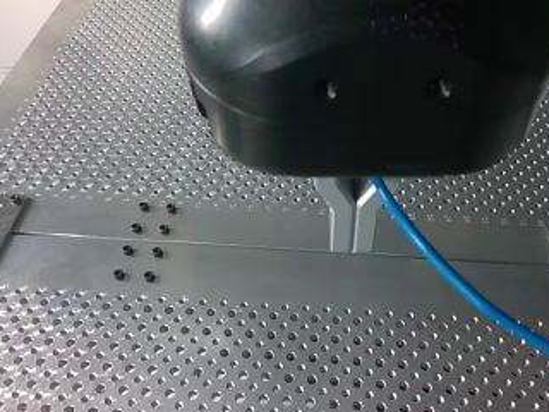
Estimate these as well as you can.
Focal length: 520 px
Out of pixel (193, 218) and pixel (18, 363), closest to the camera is pixel (18, 363).
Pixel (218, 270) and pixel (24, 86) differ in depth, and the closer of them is pixel (218, 270).
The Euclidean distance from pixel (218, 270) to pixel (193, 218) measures 76mm.
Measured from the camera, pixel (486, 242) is 539mm away.
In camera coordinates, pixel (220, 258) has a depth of 540mm.
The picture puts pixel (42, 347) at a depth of 484mm.
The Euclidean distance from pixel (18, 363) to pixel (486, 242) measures 466mm.
